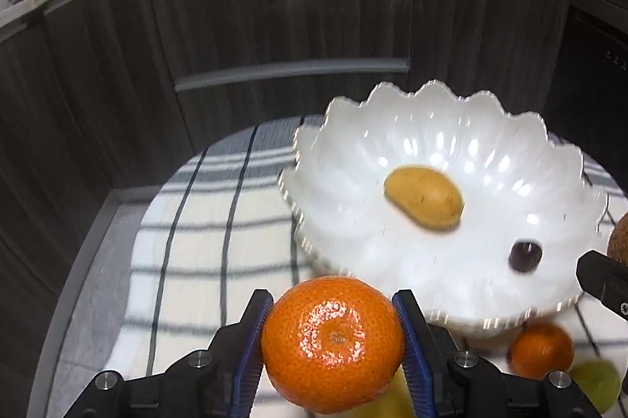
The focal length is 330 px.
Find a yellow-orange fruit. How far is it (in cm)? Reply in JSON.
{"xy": [423, 198], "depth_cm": 26.7}
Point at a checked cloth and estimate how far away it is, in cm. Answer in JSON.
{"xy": [208, 236], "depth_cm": 29.7}
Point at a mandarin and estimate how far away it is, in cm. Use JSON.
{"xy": [332, 343], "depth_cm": 8.6}
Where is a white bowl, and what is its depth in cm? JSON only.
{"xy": [336, 150], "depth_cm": 31.6}
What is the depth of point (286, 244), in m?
0.288
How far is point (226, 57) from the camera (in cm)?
70.6
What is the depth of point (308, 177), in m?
0.280
